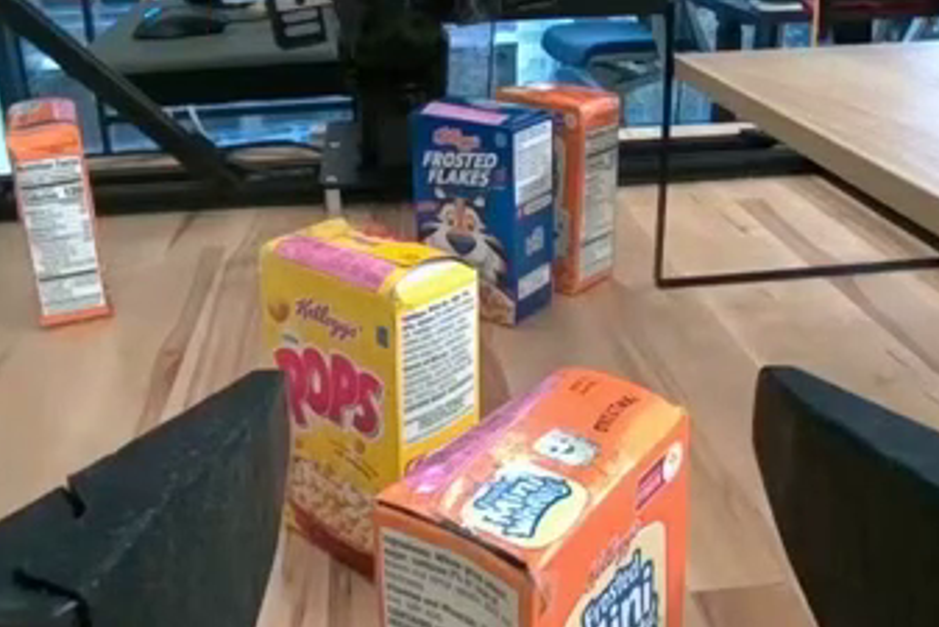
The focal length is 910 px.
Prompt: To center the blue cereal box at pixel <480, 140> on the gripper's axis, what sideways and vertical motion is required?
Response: right: 8 mm; down: 63 mm

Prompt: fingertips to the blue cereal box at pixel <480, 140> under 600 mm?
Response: yep

